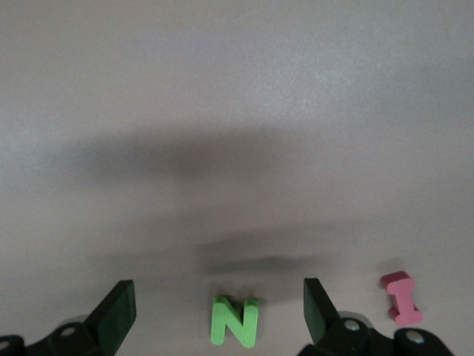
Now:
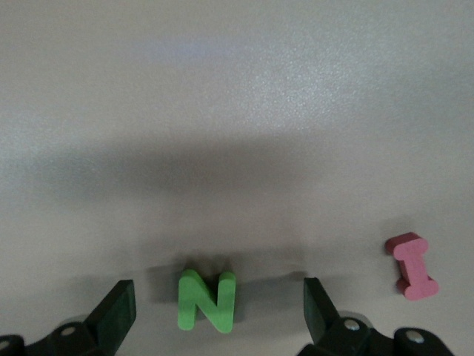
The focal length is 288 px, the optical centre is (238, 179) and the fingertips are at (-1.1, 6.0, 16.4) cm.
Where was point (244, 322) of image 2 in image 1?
[264, 339]
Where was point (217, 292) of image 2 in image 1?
[243, 314]
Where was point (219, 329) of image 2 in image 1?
[244, 344]
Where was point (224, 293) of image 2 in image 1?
[248, 315]
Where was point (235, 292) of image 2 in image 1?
[258, 315]
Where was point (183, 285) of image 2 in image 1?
[216, 310]
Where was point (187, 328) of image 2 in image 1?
[217, 342]
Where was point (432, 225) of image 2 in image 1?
[419, 266]
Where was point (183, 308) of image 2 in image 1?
[215, 327]
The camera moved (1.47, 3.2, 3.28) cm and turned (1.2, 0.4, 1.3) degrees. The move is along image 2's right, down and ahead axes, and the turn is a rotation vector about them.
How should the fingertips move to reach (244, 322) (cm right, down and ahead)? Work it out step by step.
Match in image 1: (264, 339)
Lens distortion: small
Corrected for the turn = (264, 339) rotated by (-1.2, -0.4, -1.3) degrees = (266, 346)
Disparity in y = 346 - 322 = 24 px
Pixels from centre = 346 - 179 = 167 px
Depth = (focal length · move down - pixels from centre · move ahead) / disparity = (288 · 3.2 - 167 · 3.28) / 24 = (921.6 - 547.76) / 24 = 373.84 / 24 = 15.6 cm
Right of the camera ≈ 0.3 cm
Down from the camera ≈ 7.9 cm
From the fingertips = (right, down, depth) - fingertips = (0.3, 7.9, 15.6) - (-1.1, 6.0, 16.4) = (1.4, 1.9, -0.8) cm
Would closing now pinch that exact spot? no
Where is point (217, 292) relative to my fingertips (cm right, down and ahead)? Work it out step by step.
Match in image 1: (243, 314)
Lens distortion: small
Corrected for the turn = (243, 314) rotated by (-1.2, -0.4, -1.3) degrees = (244, 321)
Disparity in y = 321 - 292 = 29 px
Pixels from centre = 321 - 179 = 142 px
Depth = (focal length · move down - pixels from centre · move ahead) / disparity = (288 · 3.2 - 142 · 3.28) / 29 = (921.6 - 465.76) / 29 = 455.84 / 29 = 15.7 cm
Right of the camera = (x - centre x) · depth / focal length = (217 - 238) · 15.7 / 288 = -1.1 cm
Down from the camera = (y - centre y) · depth / focal length = (292 - 179) · 15.7 / 288 = 6.2 cm
From the fingertips = (right, down, depth) - fingertips = (-1.1, 6.2, 15.7) - (-1.1, 6.0, 16.4) = (0.0, 0.2, -0.7) cm
Would closing now pinch that exact spot? yes
